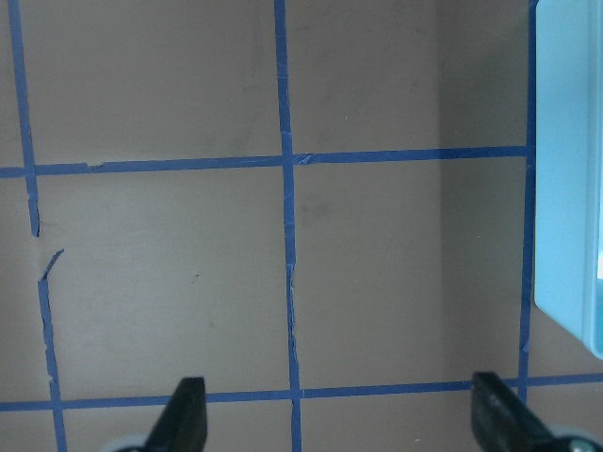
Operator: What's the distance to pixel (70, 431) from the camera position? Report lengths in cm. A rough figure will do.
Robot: 46
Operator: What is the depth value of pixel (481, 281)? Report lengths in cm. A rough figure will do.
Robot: 44
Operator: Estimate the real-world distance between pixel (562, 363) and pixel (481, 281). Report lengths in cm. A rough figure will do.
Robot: 13
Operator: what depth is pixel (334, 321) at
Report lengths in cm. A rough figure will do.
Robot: 45
